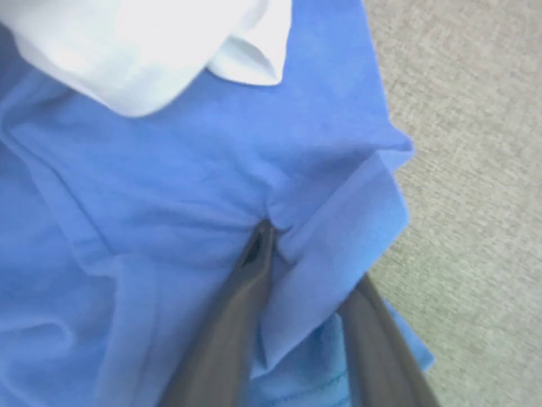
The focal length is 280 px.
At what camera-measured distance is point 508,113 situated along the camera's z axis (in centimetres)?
8.4

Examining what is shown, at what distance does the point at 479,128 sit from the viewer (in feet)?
0.280

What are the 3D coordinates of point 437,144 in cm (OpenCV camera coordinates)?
(5.4, -1.9, 8.7)

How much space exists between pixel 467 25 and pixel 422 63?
2.0 cm

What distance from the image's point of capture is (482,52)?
0.084 meters

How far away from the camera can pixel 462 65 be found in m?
0.085

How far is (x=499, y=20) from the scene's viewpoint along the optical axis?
85mm

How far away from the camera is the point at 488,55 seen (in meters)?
0.084

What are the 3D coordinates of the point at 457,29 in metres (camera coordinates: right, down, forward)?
(0.061, -0.057, 0.085)

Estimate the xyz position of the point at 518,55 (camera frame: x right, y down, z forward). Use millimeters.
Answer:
(82, -49, 84)

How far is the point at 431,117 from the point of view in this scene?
8.7cm

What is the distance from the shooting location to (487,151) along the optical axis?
85 millimetres

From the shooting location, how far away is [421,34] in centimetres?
8.6
